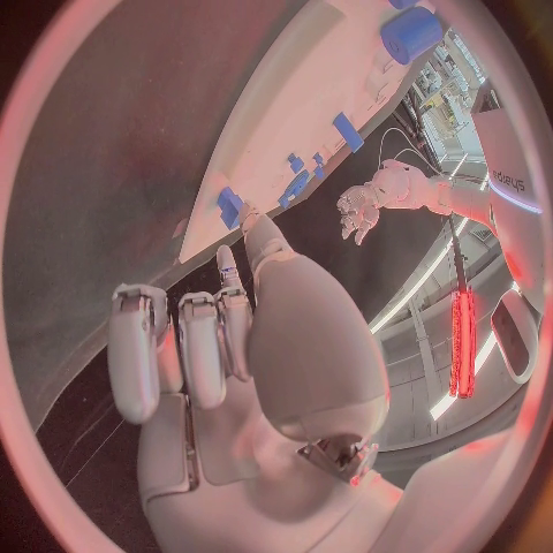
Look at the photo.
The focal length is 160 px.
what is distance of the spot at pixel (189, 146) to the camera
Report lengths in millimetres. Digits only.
67
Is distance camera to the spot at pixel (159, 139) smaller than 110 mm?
yep
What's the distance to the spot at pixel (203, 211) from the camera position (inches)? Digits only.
4.9
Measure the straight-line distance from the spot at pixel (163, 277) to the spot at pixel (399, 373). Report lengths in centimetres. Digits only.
323.4
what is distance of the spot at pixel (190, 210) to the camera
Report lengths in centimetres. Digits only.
11.4
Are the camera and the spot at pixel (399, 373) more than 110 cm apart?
yep
